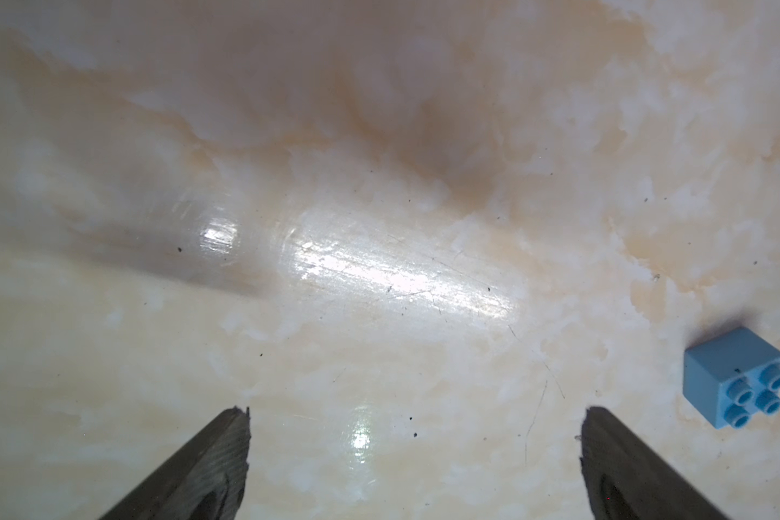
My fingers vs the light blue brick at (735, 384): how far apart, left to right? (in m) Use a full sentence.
With respect to the gripper tips, the lateral displacement of the light blue brick at (735, 384) is 0.142 m right.
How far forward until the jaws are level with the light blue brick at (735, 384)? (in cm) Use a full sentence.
The along-axis distance from the fingertips to the light blue brick at (735, 384) works out to 5.0 cm.
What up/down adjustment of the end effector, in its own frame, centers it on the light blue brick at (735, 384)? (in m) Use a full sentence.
For the arm to point straight at the light blue brick at (735, 384), its up/down shift in the tool frame is 0.040 m down.
